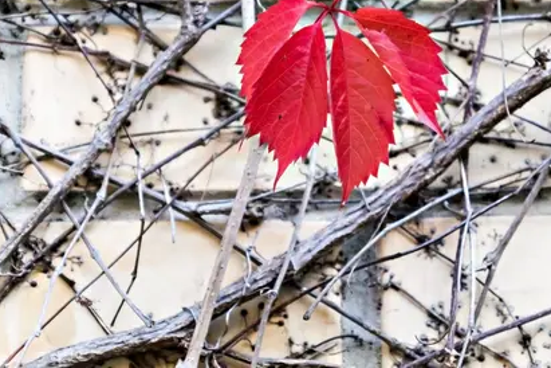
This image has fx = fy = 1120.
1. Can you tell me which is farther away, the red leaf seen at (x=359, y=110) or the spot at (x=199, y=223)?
The spot at (x=199, y=223) is more distant.
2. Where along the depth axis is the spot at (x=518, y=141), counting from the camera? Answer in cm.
That's 52.4 centimeters.
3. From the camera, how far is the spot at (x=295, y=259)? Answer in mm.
Approximately 486 millimeters.
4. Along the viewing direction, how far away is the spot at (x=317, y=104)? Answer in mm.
433 millimeters.
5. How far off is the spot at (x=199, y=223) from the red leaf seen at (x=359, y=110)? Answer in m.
About 0.111 meters apart.
